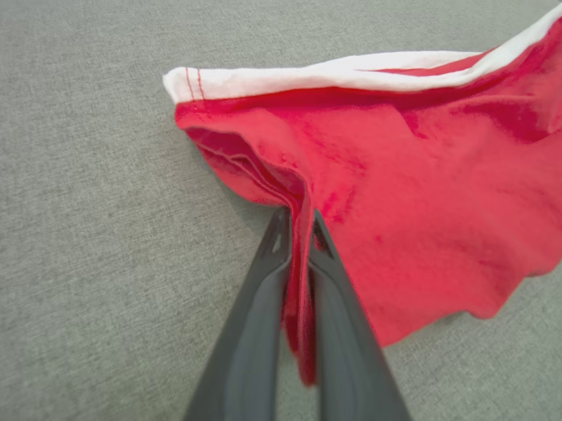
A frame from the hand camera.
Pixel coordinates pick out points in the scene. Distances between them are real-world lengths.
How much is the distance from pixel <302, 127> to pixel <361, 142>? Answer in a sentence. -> My estimate is 32 millimetres.
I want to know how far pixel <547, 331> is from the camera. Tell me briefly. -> Depth: 141 millimetres.
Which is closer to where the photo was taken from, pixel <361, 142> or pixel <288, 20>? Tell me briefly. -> pixel <361, 142>
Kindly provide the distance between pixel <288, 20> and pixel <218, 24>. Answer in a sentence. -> I get 56 millimetres.
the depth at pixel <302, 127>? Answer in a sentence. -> Its depth is about 150 millimetres.
